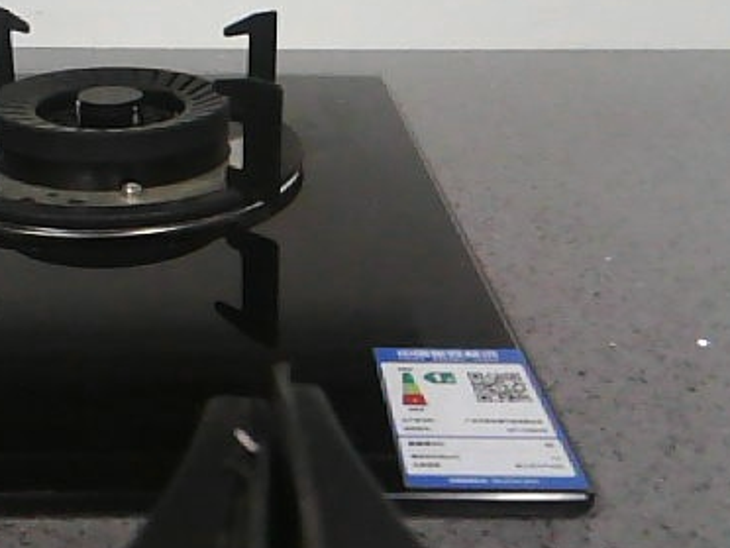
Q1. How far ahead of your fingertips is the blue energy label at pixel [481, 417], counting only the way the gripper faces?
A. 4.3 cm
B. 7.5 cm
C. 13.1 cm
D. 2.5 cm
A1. C. 13.1 cm

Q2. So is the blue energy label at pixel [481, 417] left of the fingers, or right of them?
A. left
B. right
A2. B. right

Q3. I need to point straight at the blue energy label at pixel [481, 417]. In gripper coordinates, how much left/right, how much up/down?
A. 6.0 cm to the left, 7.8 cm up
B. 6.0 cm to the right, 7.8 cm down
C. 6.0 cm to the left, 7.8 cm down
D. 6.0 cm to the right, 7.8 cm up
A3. B. 6.0 cm to the right, 7.8 cm down

